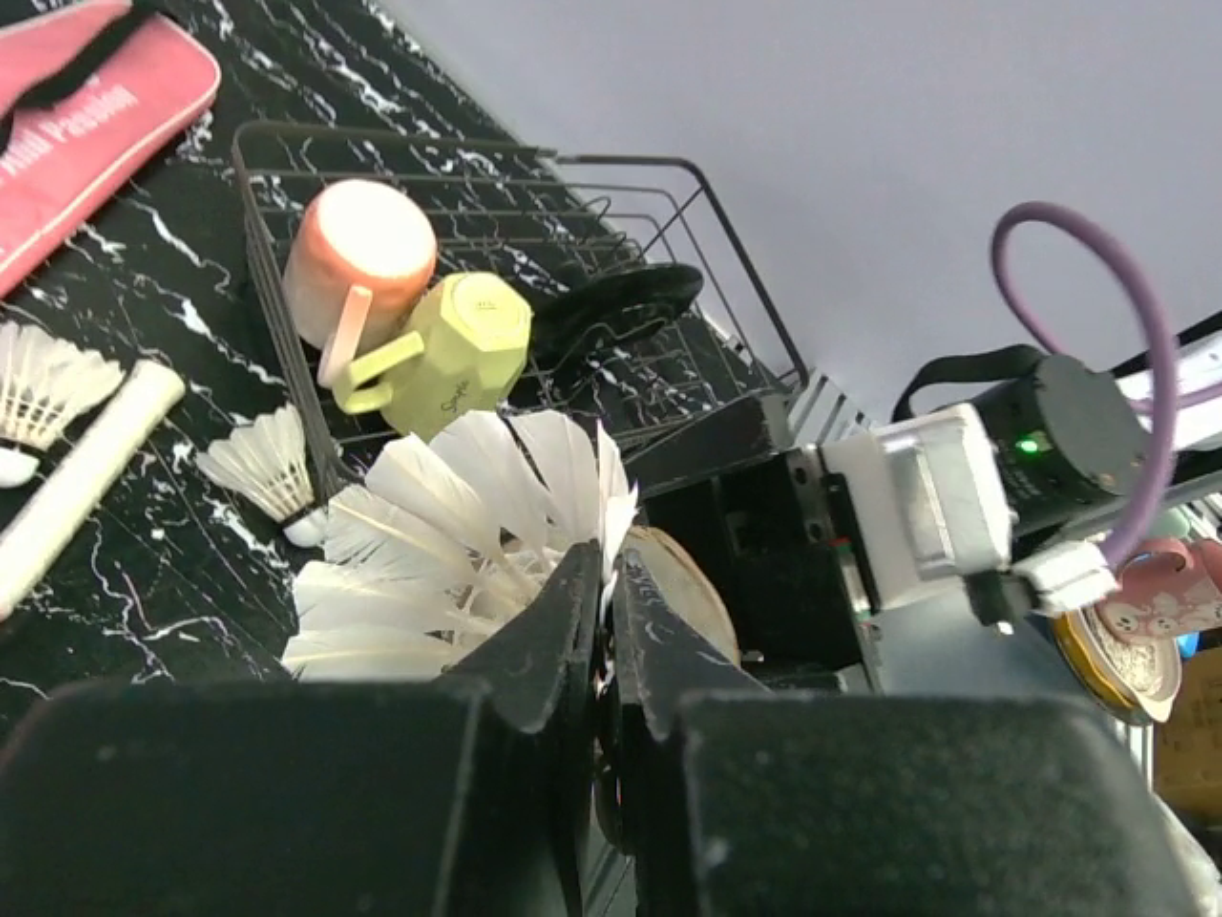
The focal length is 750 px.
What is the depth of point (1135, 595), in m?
0.794
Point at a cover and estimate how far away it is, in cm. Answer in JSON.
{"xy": [77, 96], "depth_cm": 50.2}
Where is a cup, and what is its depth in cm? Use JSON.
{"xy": [451, 344], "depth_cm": 44.6}
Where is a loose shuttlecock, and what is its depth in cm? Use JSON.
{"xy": [268, 463], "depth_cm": 44.0}
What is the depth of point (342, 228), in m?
0.451
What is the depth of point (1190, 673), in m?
2.298
